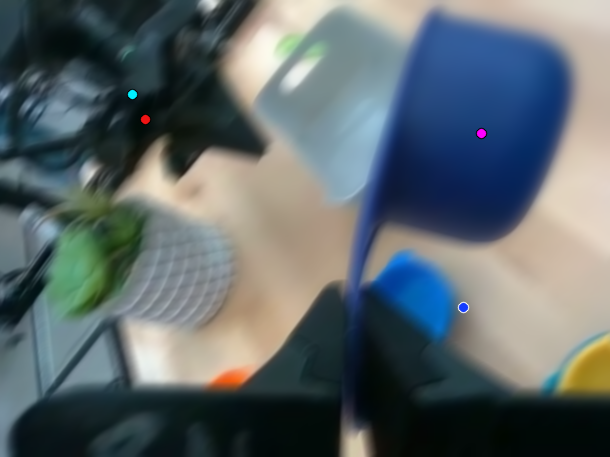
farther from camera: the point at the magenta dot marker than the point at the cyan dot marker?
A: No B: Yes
A

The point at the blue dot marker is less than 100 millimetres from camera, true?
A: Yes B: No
B

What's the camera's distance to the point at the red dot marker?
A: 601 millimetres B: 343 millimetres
B

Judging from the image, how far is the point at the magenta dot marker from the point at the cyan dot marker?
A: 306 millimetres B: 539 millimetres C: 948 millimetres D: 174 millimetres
A

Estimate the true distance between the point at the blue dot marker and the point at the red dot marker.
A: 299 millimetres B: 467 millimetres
A

